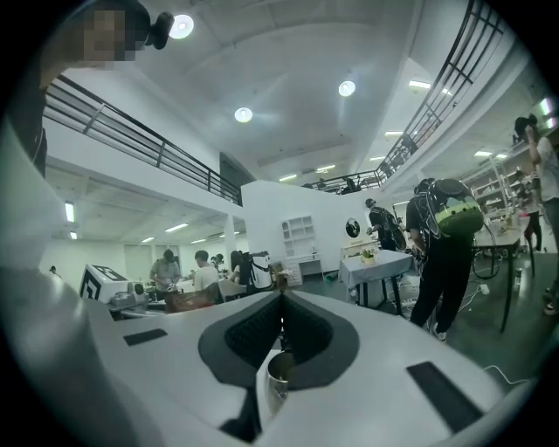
Kindly provide the distance between pixel column 210, row 240 and pixel column 361, row 215. I need it in feet.

24.2

Which is the far one, pixel column 361, row 215 or pixel column 329, row 160?

pixel column 329, row 160

What distance is pixel column 359, row 170 from the camera at (feet)?

25.1

which is deeper pixel column 175, row 136 or pixel column 204, row 272

pixel column 175, row 136

What's the z-distance of pixel column 200, row 223 from the camera (feet)?

15.7

How far into the scene is pixel column 210, row 240, counting from the camera (feet)?

22.9

